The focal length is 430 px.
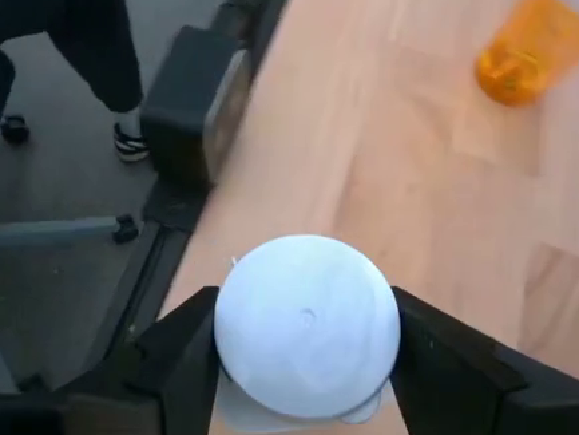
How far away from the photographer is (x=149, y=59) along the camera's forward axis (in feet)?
3.637

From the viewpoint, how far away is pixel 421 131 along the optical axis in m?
0.221

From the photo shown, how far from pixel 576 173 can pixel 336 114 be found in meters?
0.125

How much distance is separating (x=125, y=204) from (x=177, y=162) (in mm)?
911

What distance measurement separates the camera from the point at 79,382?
59 mm

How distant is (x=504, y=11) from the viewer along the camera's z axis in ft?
0.846

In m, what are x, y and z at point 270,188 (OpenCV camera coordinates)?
(-0.009, -0.013, 0.198)

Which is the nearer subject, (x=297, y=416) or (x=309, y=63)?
(x=297, y=416)

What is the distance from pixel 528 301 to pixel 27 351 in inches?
37.96

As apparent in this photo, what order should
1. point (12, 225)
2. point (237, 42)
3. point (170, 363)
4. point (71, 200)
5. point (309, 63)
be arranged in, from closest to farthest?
point (170, 363) < point (237, 42) < point (309, 63) < point (12, 225) < point (71, 200)

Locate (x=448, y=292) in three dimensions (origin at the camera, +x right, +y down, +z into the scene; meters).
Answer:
(0.069, 0.033, 0.193)

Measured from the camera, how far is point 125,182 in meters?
1.022

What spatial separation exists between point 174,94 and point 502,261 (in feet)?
0.524

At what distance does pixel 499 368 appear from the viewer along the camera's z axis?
0.218 ft

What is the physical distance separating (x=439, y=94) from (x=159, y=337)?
0.204 m

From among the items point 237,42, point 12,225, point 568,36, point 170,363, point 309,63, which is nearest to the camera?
point 170,363

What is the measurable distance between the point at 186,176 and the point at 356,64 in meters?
0.114

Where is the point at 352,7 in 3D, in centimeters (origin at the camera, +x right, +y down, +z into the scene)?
(3.4, -11.5, 24.2)

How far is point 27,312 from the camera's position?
886 mm

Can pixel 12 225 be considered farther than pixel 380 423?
Yes

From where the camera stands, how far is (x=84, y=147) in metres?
1.039

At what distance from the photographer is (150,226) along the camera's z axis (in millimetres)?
183
